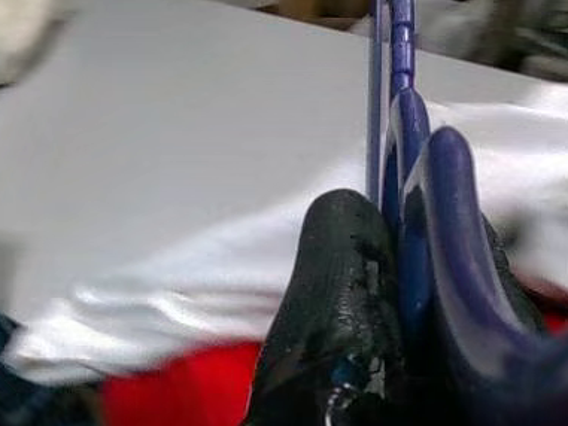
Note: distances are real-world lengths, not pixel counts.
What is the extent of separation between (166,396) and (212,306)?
42 mm

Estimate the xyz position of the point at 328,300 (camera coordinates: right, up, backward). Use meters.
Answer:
(0.005, -0.009, -0.067)

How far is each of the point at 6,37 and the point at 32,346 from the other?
409mm

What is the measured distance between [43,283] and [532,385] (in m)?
0.32

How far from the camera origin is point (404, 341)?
0.07m

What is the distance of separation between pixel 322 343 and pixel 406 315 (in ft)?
0.04

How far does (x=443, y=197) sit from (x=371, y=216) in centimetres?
1.2

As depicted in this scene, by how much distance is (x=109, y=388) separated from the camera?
0.911 feet

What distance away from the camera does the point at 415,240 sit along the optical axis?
78 millimetres

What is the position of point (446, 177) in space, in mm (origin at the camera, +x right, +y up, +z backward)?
(21, 4, -76)

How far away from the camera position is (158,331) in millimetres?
281

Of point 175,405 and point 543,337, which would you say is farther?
point 175,405

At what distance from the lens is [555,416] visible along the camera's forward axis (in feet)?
0.21

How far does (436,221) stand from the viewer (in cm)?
7.3

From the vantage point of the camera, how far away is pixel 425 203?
7.8cm

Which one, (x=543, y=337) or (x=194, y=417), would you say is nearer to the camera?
(x=543, y=337)

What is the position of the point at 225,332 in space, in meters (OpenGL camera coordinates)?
(-0.025, -0.053, -0.278)

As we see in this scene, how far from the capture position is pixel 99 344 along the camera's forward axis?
28.1 centimetres

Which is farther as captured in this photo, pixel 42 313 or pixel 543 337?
pixel 42 313

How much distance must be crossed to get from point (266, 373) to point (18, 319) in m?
0.29

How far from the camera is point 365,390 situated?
6.4 centimetres
